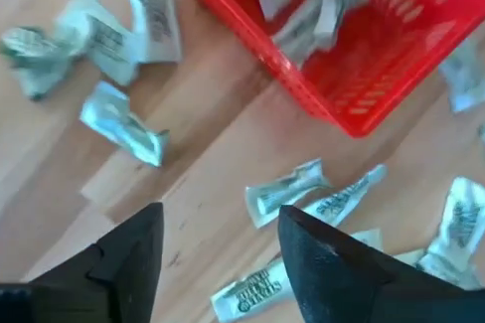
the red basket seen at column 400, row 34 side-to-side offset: right 13 cm
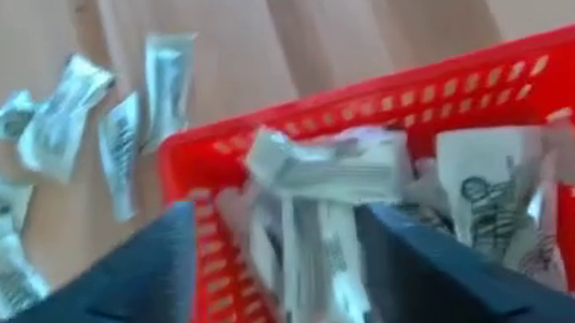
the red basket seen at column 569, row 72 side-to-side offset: right 10 cm
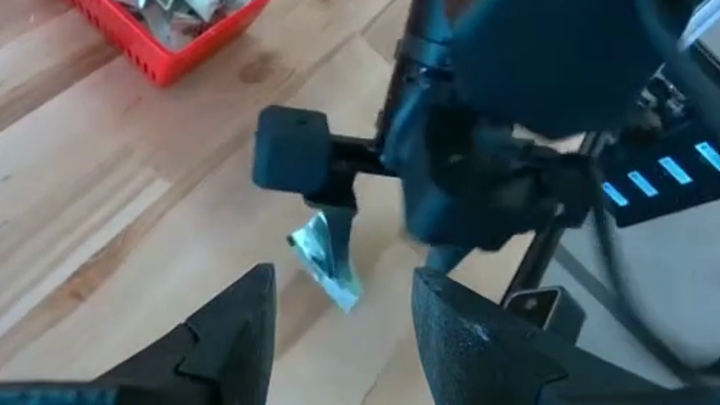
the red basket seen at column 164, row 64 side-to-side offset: left 9 cm
